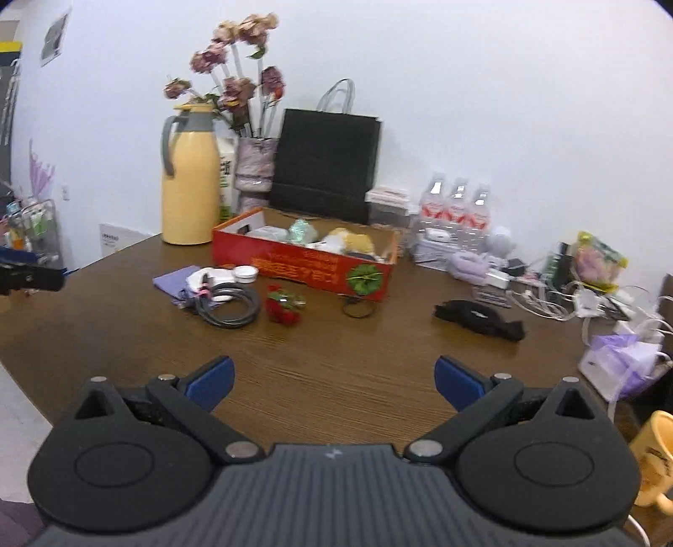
(1) How wide is the black cloth at 480,317 from the gripper's point of view? Tell me briefly.
Solution: Around 4.7 cm, I'd say.
(2) How much distance separates the camera from the black cloth at 480,317? Tell me briefly.
Solution: Looks like 46.3 cm.
(3) depth of the black paper bag at 326,164
Tell me briefly.
Solution: Close to 71.3 cm.
